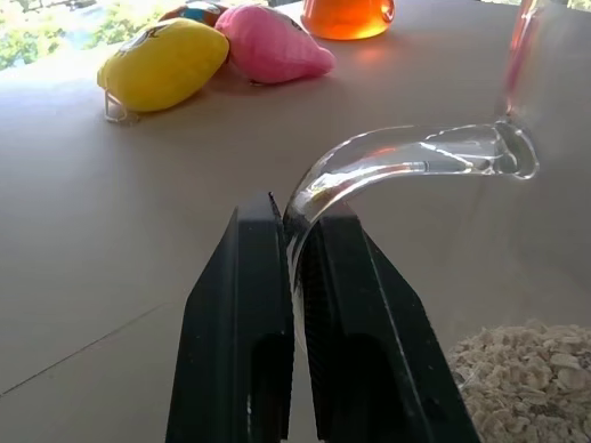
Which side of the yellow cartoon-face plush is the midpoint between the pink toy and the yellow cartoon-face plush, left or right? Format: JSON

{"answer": "right"}

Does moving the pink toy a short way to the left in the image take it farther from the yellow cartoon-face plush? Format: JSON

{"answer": "no"}

